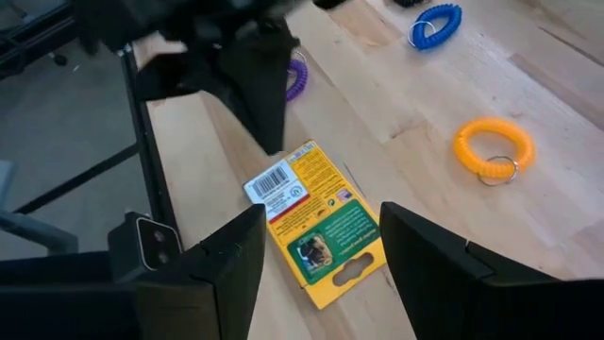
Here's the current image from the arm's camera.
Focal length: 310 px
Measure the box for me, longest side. ~11.2 centimetres
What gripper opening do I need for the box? ~7.1 centimetres
